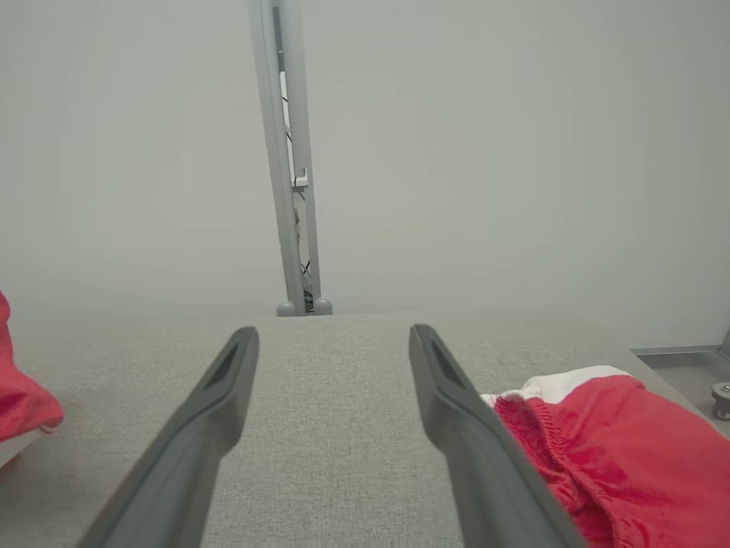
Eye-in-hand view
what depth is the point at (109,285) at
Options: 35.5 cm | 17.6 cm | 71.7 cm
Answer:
71.7 cm
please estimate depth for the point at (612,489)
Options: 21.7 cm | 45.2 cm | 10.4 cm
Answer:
21.7 cm
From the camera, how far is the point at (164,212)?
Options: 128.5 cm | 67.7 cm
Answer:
67.7 cm
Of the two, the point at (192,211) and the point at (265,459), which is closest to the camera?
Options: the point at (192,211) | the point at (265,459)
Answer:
the point at (265,459)
